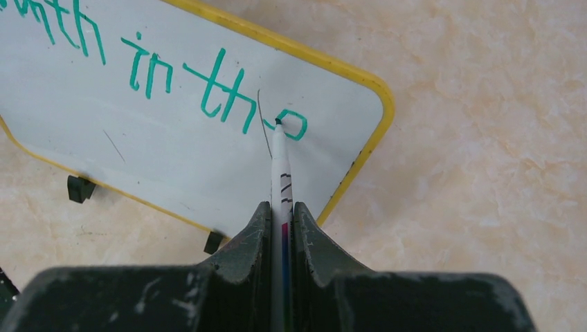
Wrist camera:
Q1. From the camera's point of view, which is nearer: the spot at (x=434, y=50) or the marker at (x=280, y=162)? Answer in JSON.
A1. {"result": "marker at (x=280, y=162)"}

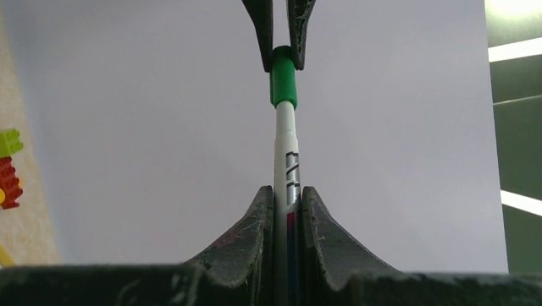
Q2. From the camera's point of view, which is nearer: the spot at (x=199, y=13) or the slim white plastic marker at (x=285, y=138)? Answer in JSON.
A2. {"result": "slim white plastic marker at (x=285, y=138)"}

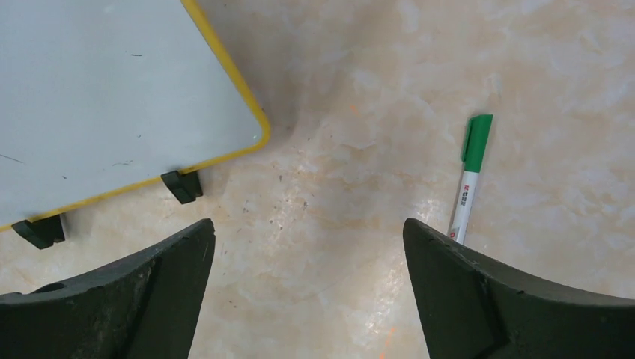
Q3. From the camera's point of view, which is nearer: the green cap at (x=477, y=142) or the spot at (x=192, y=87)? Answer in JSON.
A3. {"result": "spot at (x=192, y=87)"}

